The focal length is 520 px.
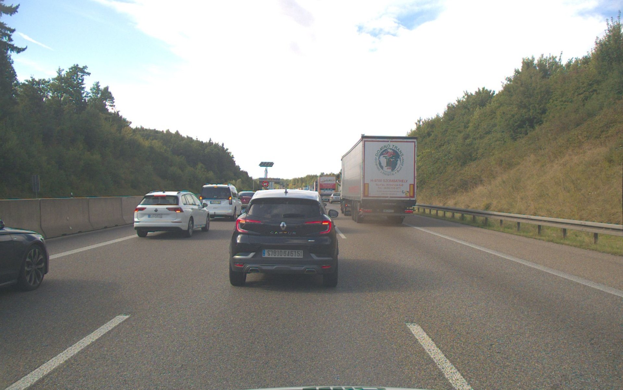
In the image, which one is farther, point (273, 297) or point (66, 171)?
point (66, 171)

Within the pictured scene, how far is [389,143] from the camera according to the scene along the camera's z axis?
24.0m

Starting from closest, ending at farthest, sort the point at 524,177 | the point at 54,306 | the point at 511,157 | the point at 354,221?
the point at 54,306, the point at 354,221, the point at 524,177, the point at 511,157

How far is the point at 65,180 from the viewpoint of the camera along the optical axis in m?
62.4

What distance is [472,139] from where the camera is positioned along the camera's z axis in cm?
6072

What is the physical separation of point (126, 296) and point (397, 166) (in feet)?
58.2

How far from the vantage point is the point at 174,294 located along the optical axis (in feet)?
25.9

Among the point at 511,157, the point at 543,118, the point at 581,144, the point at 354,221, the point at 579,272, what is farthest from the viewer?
the point at 543,118

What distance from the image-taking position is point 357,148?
26.9 meters

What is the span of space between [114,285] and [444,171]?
5412cm

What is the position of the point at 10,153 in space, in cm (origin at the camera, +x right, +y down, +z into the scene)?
(-2999, -360, 5125)

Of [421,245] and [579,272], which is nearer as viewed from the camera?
[579,272]

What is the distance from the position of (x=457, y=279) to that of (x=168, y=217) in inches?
393

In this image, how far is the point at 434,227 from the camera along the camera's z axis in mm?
23640

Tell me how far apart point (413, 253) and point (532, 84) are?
146ft

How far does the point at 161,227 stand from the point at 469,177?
33320mm

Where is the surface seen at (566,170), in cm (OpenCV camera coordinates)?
(1493, -121, 3130)

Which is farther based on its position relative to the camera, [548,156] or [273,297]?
[548,156]

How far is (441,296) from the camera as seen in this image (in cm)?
799

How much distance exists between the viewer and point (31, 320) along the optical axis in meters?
6.29

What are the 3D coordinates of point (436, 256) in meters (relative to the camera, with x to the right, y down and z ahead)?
(2.98, 1.53, 13.01)

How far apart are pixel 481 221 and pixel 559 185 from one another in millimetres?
5473

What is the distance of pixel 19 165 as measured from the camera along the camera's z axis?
52.7 meters
